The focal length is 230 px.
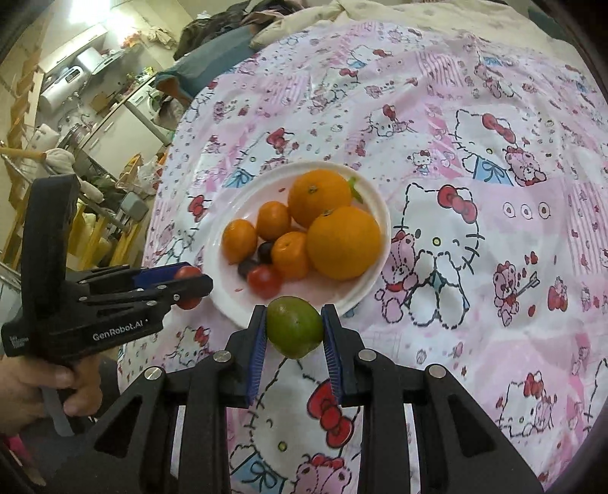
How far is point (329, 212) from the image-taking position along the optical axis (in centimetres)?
18.3

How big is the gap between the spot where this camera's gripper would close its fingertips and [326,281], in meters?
0.087

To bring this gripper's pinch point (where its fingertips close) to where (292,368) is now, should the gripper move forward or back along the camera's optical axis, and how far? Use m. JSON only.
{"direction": "forward", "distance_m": 0.058}

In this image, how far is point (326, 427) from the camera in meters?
0.146

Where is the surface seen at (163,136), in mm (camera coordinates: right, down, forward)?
(-1474, -1304, 2089)

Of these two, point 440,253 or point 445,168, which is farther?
point 445,168

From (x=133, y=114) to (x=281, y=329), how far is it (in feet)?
9.128

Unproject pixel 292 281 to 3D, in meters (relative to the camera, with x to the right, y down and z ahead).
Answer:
(-0.003, 0.028, 0.228)

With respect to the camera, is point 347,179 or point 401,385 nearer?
point 401,385

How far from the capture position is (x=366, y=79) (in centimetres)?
31.6

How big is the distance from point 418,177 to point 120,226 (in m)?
1.568

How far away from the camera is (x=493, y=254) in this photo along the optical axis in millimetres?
144

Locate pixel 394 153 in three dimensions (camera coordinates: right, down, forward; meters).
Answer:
(0.115, -0.114, 0.235)

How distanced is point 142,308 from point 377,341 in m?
0.162

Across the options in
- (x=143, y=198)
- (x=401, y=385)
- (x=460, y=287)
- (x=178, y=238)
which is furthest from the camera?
(x=143, y=198)

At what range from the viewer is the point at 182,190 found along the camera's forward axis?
1.220 feet

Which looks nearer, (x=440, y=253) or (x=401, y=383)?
(x=401, y=383)

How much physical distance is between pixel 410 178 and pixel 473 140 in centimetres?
11.2

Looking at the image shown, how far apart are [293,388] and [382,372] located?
13.7 cm

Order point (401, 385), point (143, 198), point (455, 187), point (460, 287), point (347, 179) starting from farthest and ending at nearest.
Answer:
point (143, 198)
point (347, 179)
point (455, 187)
point (460, 287)
point (401, 385)

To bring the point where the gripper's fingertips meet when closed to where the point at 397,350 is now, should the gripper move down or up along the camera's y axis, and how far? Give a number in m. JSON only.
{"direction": "down", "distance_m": 0.035}

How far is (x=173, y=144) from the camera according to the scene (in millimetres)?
409

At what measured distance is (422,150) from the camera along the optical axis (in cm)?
21.9

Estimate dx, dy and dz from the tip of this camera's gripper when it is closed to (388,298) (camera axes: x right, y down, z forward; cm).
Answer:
(7.5, 0.1, 4.8)

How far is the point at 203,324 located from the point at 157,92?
113.04 inches

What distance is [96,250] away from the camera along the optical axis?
4.246 feet

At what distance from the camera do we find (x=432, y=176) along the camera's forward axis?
0.652ft
